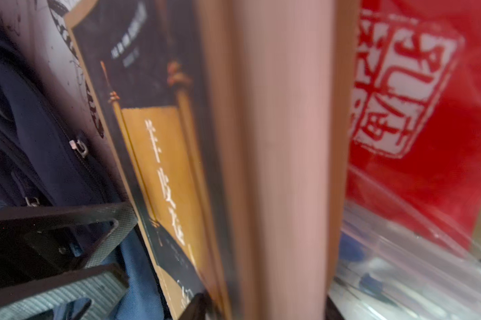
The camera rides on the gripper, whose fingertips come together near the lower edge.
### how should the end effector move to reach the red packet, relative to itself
51 mm right; 80 mm up; 8 mm forward

